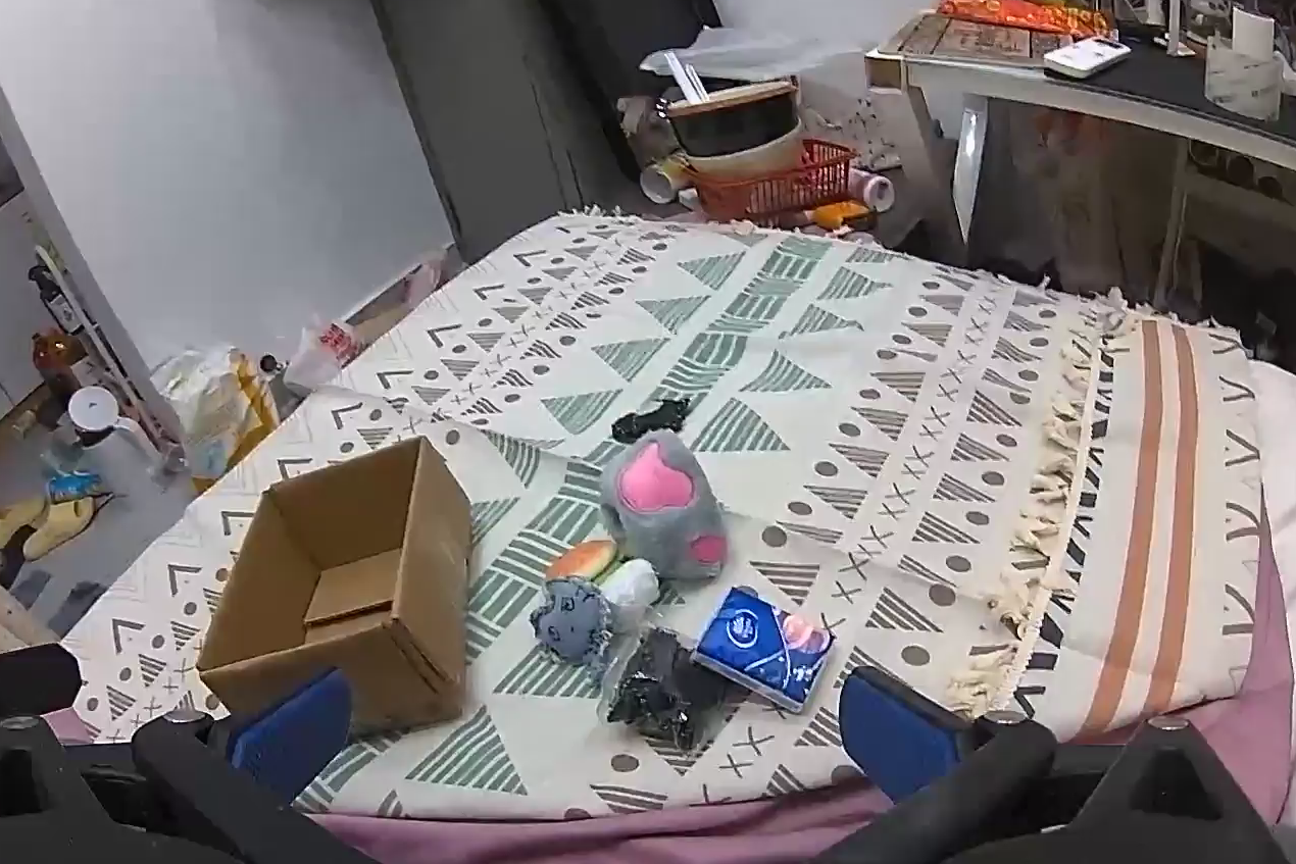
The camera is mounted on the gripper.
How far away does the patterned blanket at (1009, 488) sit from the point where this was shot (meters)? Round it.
Approximately 0.51 meters.
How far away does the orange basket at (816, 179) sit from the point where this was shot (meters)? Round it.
Approximately 0.87 meters.
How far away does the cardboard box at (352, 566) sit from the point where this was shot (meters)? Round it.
Approximately 0.63 meters.
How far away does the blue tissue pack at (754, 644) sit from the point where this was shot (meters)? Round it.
Approximately 0.43 meters.
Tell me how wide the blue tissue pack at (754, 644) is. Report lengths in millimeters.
Approximately 72 millimeters.
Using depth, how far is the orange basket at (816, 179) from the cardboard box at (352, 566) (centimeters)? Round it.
Approximately 70 centimeters.
